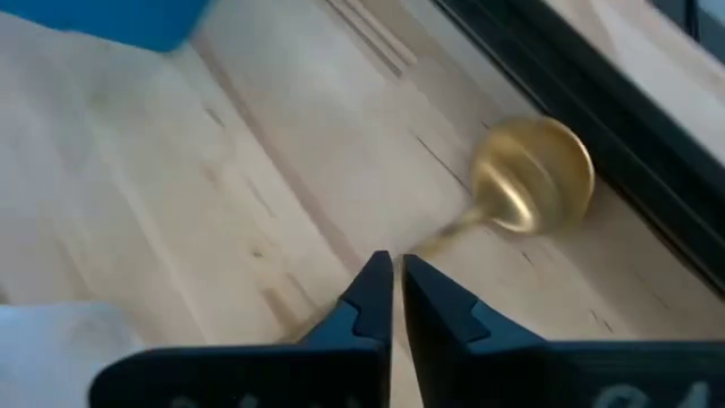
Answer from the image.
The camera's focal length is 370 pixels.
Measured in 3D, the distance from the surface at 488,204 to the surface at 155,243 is 179 millimeters.
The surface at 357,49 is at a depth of 159 millimeters.
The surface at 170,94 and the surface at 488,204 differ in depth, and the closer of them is the surface at 488,204.
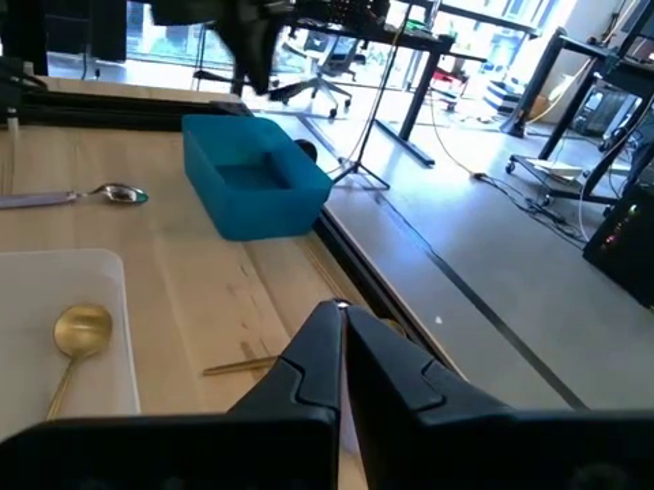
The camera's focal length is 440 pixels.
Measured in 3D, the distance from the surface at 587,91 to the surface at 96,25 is 3459 millimeters.
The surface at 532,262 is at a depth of 2483 millimeters.
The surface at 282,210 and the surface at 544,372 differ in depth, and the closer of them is the surface at 282,210.
